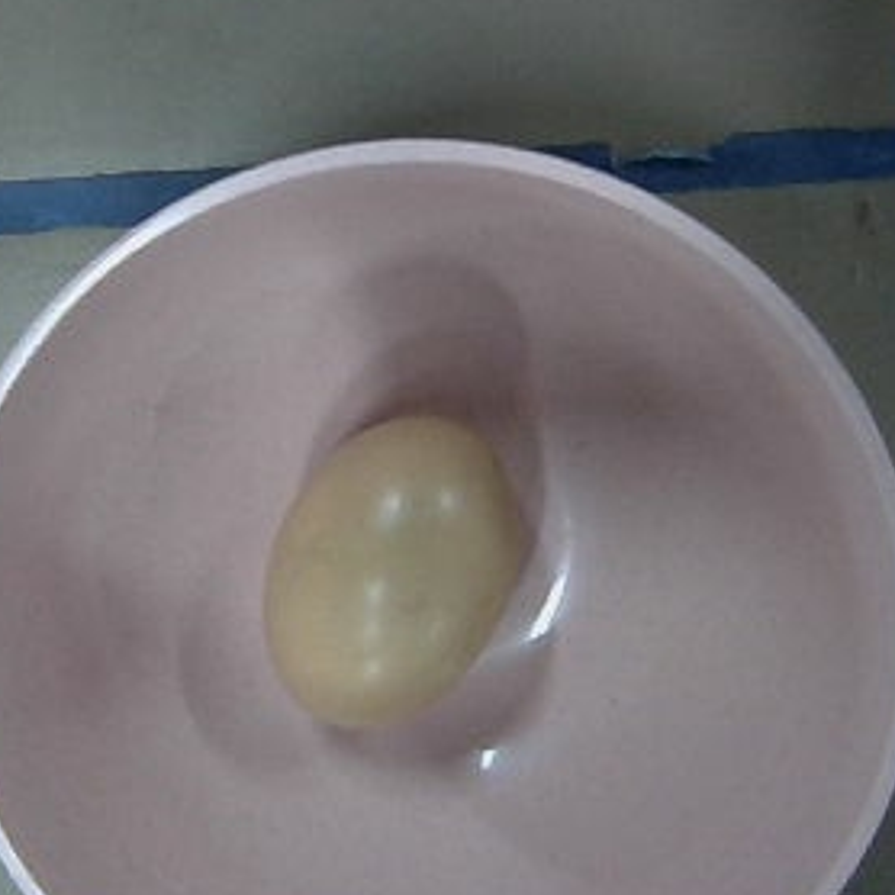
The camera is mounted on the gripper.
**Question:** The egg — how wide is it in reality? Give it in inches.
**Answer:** 1.7 in

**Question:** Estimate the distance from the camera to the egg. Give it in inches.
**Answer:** 10.3 in

